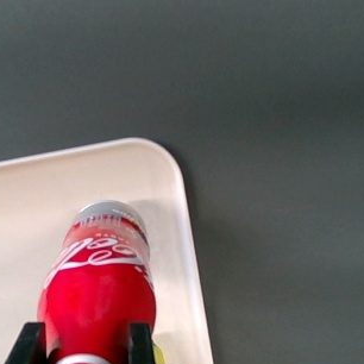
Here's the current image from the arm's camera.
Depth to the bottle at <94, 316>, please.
6.0 in
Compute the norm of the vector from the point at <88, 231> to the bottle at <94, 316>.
2.4 in
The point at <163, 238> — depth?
13.0 in
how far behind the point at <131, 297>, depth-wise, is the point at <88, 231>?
1.6 in
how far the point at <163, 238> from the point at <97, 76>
4.9 in
